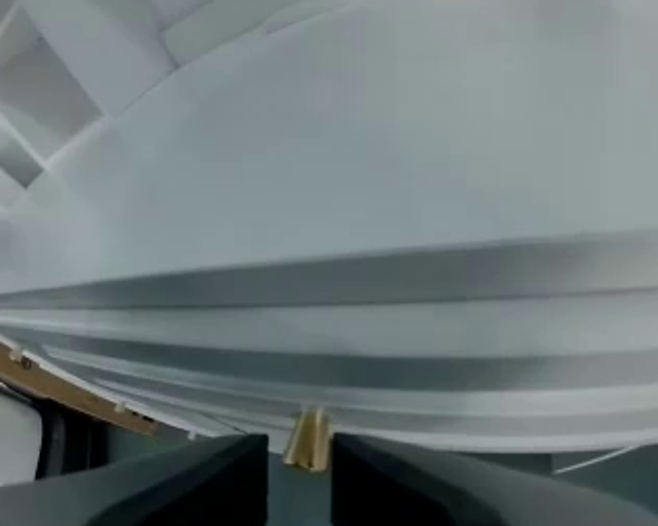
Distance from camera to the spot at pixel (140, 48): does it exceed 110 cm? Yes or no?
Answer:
No
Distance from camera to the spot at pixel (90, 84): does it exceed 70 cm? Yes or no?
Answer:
No
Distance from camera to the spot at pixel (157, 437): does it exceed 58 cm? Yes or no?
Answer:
Yes
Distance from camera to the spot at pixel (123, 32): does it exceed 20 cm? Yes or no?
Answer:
Yes
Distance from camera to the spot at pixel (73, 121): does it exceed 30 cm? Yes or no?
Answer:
Yes
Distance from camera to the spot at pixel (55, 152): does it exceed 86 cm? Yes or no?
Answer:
No
